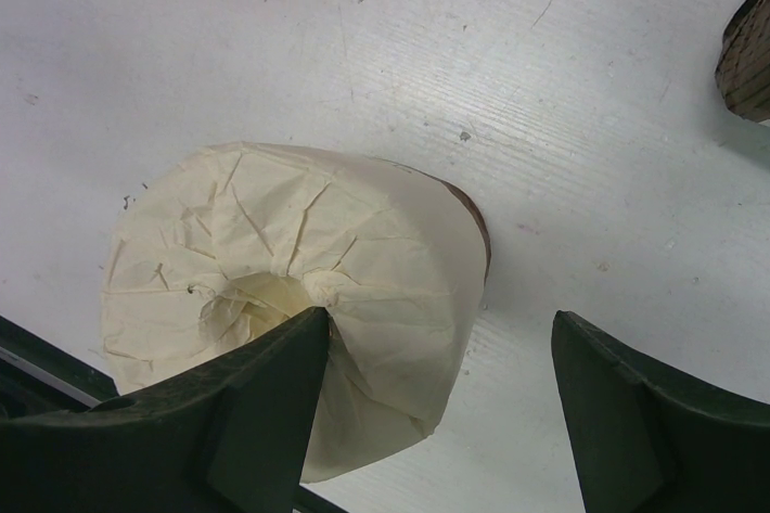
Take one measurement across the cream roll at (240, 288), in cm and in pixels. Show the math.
True size ~ 11.6 cm
Opposite edges: (113, 248), (462, 358)
Size in the image = sqrt((462 - 113)**2 + (358 - 248)**2) = 366 px
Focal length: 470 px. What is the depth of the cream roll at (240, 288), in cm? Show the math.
Distance = focal length * true size / size in the image = 470 * 11.6 / 366 = 14.9 cm
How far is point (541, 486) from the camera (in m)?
0.253
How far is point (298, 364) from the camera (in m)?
0.118
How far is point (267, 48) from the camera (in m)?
0.246
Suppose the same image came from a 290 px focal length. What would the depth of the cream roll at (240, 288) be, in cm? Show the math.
Distance = focal length * true size / size in the image = 290 * 11.6 / 366 = 9.2 cm
